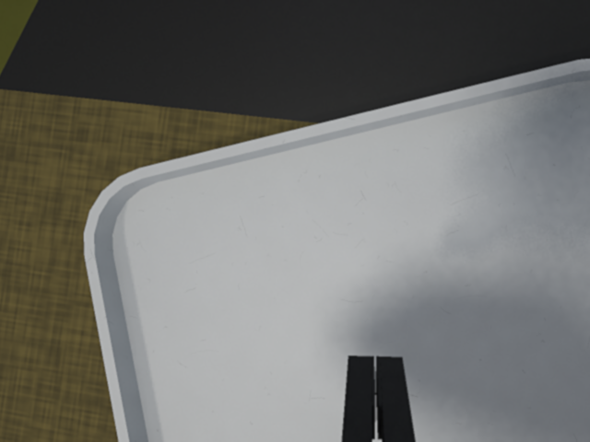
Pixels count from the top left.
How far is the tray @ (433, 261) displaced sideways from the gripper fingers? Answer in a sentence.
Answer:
For the fingers to line up with the tray @ (433, 261), the hand should shift 3.2 cm right.
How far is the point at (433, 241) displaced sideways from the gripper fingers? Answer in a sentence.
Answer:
For the fingers to line up with the point at (433, 241), the hand should shift 3.2 cm right.
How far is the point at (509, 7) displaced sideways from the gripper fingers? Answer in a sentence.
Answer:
For the fingers to line up with the point at (509, 7), the hand should shift 7.2 cm right.
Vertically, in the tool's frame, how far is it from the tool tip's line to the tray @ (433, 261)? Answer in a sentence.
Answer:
The gripper's vertical error to the tray @ (433, 261), expressed in its own frame, is 1.8 cm up.
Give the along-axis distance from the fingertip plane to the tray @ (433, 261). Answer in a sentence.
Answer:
The approach depth from the fingertips to the tray @ (433, 261) is about 8.0 cm.
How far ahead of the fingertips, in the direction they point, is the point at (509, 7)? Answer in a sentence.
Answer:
Along the tool axis, the point at (509, 7) sits beyond the tool tip by 11.3 cm.
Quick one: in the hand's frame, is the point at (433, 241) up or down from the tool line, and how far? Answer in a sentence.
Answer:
To bring the jaws onto the point at (433, 241) vertically in the wrist view, the gripper should travel 2.8 cm up.
